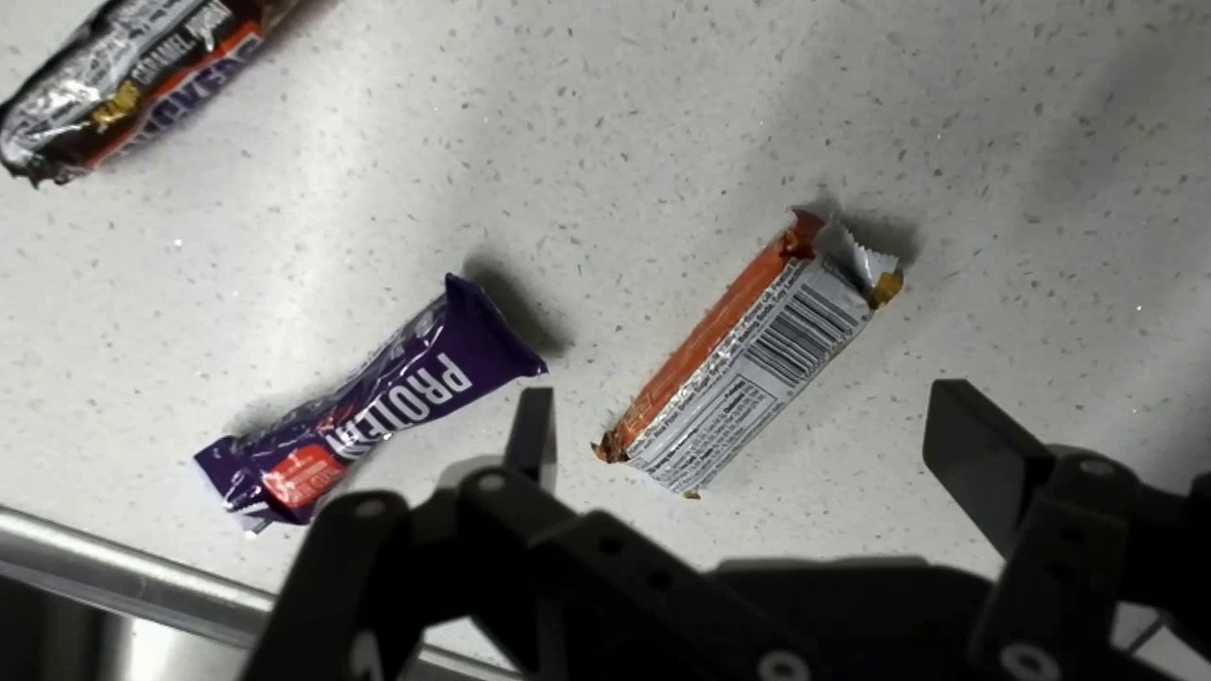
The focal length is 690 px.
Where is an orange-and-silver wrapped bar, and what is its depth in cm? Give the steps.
Pixel: (748, 359)
Edges: (651, 477), (855, 241)
Span in pixels = √((855 − 651)² + (477 − 241)²) = 312 px
True span ≈ 10.9 cm
Depth = focal length × true span / span in pixels = 690 × 10.9 / 312 = 24.1 cm
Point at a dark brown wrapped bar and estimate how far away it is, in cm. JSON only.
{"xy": [142, 85], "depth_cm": 20.1}
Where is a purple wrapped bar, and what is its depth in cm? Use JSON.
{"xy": [378, 408], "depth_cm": 24.2}
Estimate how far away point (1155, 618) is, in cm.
30.2
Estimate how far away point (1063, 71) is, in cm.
21.0
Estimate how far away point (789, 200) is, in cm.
23.0
